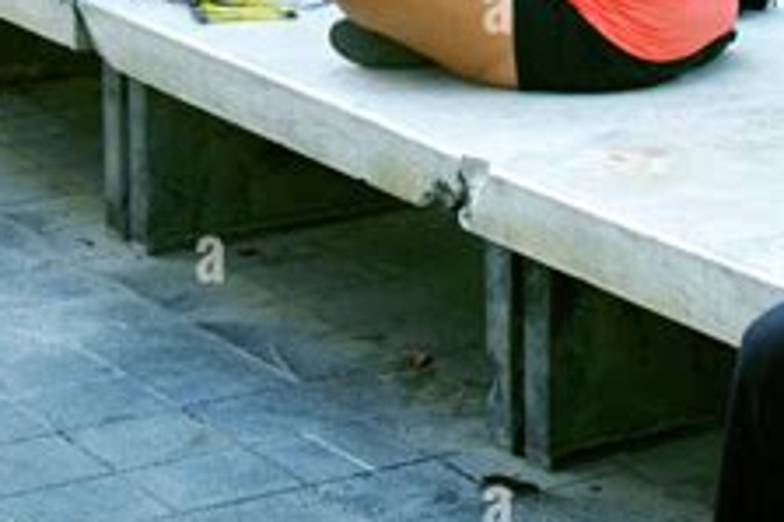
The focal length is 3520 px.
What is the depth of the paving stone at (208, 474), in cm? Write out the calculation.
Edges: (117, 473), (287, 473)
Physical size ~ 24.9 cm
Apparent size = 287 - 117 = 170 px
Distance = focal length * physical size / apparent size = 3520 * 24.9 / 170 = 515.6 cm
